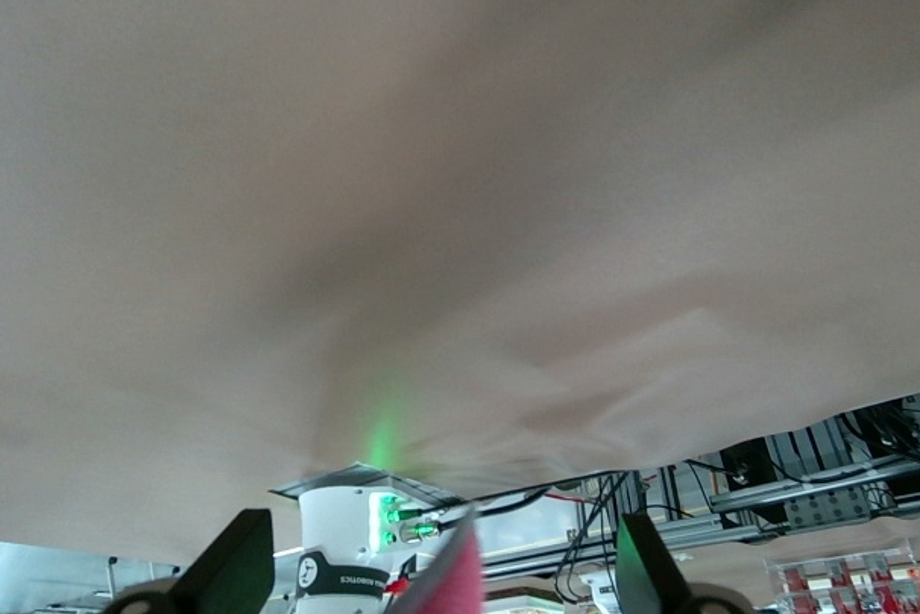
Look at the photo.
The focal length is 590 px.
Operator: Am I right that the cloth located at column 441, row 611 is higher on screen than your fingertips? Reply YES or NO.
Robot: NO.
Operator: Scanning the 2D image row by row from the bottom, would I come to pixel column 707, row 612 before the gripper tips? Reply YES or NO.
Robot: YES.
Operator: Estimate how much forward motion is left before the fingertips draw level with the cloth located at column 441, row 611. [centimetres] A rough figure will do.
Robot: 3 cm from the fingertips.
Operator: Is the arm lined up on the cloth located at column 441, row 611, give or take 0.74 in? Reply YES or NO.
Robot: NO
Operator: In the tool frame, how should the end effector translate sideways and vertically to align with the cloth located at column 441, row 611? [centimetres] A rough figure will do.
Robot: You'd move 1 cm left and 5 cm down.
